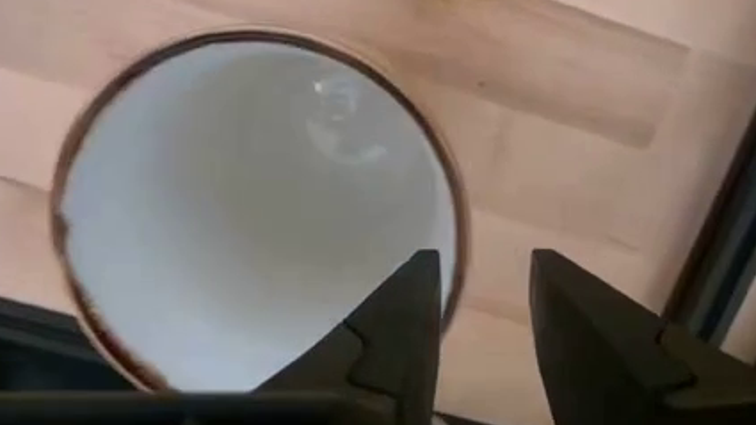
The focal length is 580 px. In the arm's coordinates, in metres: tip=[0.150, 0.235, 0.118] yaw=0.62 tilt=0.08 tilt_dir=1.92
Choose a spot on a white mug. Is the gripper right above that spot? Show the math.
White mug: pixel (262, 134)
Spot straight below the gripper: (458, 135)
Offset right in the image ≈ -0.075 m
Offset up in the image ≈ 0.002 m
Image right, in the arm's axes = (cos(yaw), sin(yaw)) = (cos(0.62), sin(0.62)) = (0.814, 0.581)
Image up, in the arm's axes = (-sin(yaw), cos(yaw)) = (-0.581, 0.814)
Move = offset right × image right + offset up × image up = -0.075 × (0.814, 0.581) + 0.002 × (-0.581, 0.814) = (-0.062, -0.042) m
New position = tip + move = (0.150, 0.235) + (-0.062, -0.042) = (0.088, 0.193) m
Length of the move = √((-0.062)² + (-0.042)²) = 0.075 m
Lined up (within 0.02 m)? 0.075 ≥ 0.02, so no
